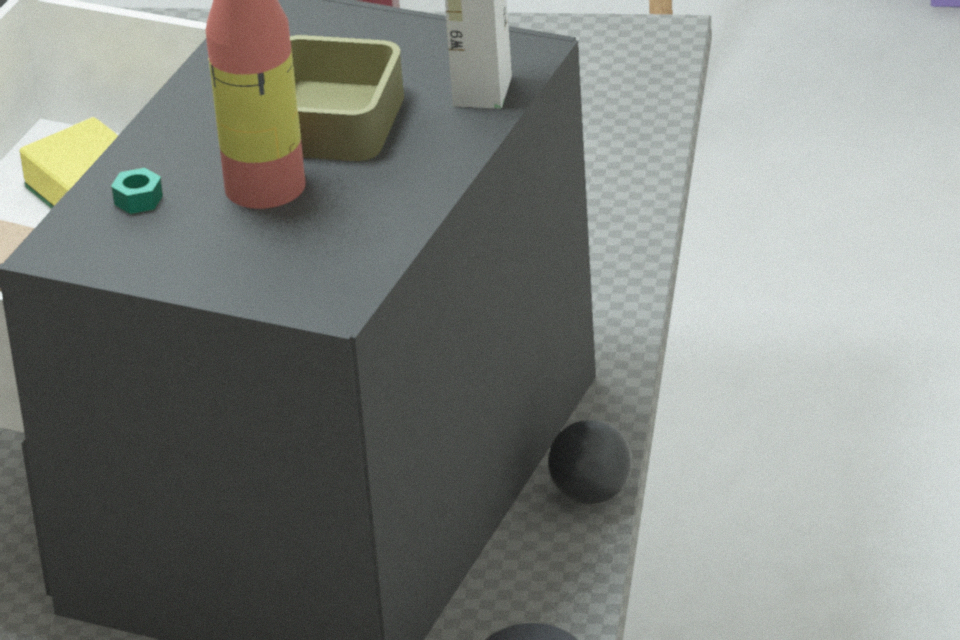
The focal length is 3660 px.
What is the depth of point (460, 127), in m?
2.758
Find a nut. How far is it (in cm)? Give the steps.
Position in the image: (137, 191)
Edge pixels: (113, 195), (161, 187)
Apparent size = √((161 − 113)² + (195 − 187)²) = 49 px
Physical size ≈ 3.6 cm
Distance from the camera = focal length × physical size ÷ apparent size = 3660 × 3.6 ÷ 49 = 268.9 cm
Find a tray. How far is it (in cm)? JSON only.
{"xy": [345, 95], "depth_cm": 280.0}
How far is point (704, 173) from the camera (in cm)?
438.4
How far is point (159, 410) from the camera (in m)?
2.657
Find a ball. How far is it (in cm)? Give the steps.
Position in the image: (590, 461)
Edge pixels: (548, 462), (631, 462)
Apparent size = 631 − 548 = 83 px
Physical size ≈ 6.5 cm
Distance from the camera = focal length × physical size ÷ apparent size = 3660 × 6.5 ÷ 83 = 286.6 cm
